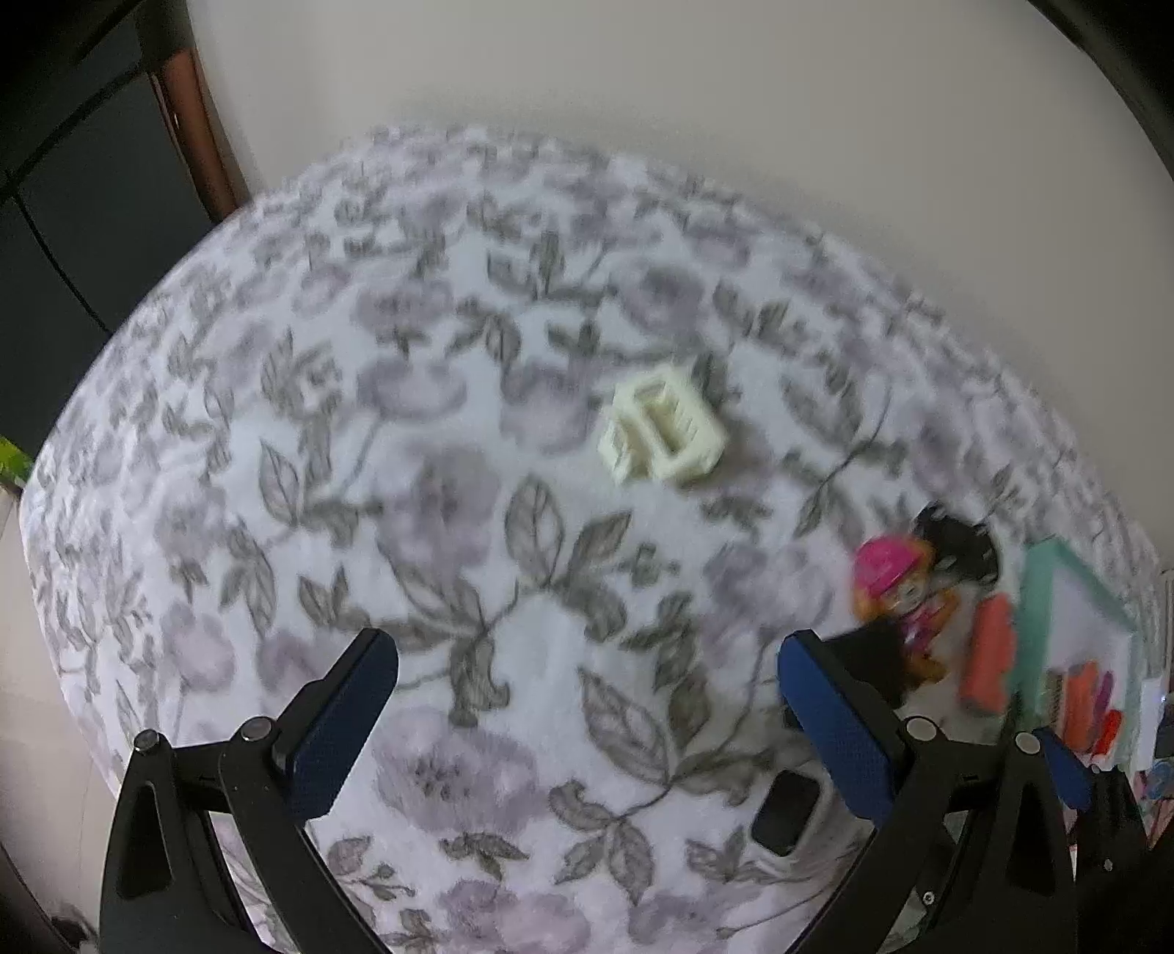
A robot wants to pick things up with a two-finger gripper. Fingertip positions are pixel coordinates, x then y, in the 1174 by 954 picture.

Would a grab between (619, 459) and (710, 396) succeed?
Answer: Yes

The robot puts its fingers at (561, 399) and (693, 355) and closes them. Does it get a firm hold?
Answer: No

